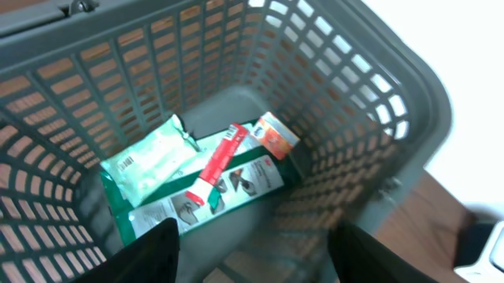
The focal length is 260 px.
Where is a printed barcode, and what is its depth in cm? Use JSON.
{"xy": [127, 162], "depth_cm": 38.1}
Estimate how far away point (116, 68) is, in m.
0.27
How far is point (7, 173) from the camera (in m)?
0.24
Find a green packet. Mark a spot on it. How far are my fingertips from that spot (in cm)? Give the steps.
Where the fingertips would meet: at (250, 232), depth ~ 9.5 cm
Green packet: at (257, 175), depth ~ 43.6 cm
Forward = object depth - fingertip depth = 43.6 - 9.5 = 34.1 cm
Right of the fingertips ~ 0.9 cm
Down from the fingertips ~ 2.4 cm
Straight-line distance = sqrt(forward**2 + right**2 + down**2) = sqrt(34.1**2 + 0.9**2 + 2.4**2) = 34.2 cm
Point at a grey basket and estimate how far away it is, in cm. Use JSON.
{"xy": [217, 61], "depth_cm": 39.8}
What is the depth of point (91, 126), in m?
0.31
